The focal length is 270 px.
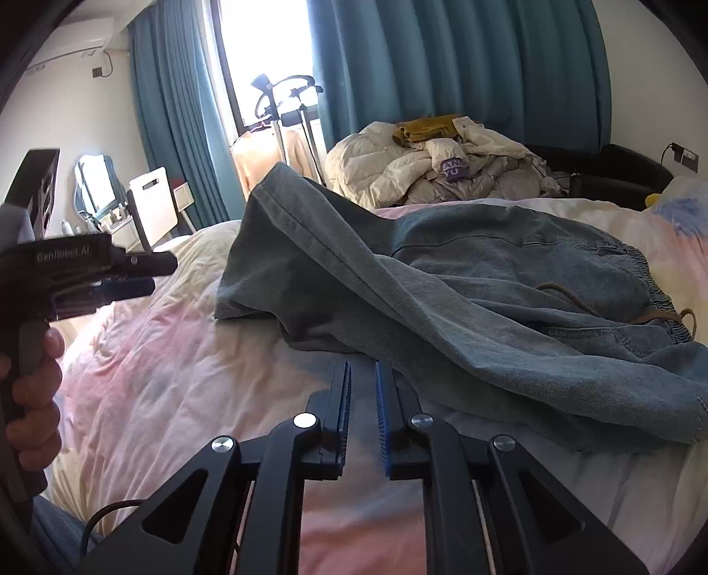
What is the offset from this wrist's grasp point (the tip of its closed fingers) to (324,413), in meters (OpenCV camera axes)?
(-0.013, 0.002, -0.044)

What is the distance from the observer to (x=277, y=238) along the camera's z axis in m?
0.339

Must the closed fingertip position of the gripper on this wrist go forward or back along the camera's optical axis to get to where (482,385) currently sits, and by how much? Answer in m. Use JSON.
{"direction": "forward", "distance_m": 0.062}

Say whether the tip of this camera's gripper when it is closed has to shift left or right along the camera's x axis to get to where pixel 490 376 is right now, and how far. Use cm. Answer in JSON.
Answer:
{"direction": "right", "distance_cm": 8.2}

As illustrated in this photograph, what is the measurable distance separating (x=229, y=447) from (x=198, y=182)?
1.919 meters

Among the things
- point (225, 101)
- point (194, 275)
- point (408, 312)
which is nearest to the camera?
point (408, 312)

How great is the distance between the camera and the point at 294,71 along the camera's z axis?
1.133m

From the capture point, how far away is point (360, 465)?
192mm

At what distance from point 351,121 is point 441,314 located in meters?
1.334

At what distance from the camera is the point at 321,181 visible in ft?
3.904

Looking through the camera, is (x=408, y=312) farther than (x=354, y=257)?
No

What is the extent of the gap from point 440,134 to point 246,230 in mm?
883

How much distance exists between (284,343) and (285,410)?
0.317ft

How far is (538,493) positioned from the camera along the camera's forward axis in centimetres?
4.5

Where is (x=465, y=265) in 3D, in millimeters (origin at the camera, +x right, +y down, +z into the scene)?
(136, -43, 331)

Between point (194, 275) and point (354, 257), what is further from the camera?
point (194, 275)

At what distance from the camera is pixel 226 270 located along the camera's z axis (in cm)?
36.8

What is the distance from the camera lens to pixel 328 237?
0.772ft

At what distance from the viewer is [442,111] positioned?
110.8 centimetres

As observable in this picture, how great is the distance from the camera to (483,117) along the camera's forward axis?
1078 millimetres

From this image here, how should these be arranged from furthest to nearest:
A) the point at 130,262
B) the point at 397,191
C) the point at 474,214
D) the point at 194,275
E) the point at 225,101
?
the point at 225,101 > the point at 397,191 > the point at 194,275 > the point at 474,214 > the point at 130,262

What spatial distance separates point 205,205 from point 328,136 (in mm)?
963

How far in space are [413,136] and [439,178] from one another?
0.210 meters

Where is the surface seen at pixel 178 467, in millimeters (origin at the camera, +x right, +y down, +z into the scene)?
(-183, 171, 187)

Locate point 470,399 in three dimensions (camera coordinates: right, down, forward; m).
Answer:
(0.086, 0.079, 0.190)

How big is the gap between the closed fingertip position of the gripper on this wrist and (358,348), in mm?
129

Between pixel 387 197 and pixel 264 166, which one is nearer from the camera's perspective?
pixel 387 197
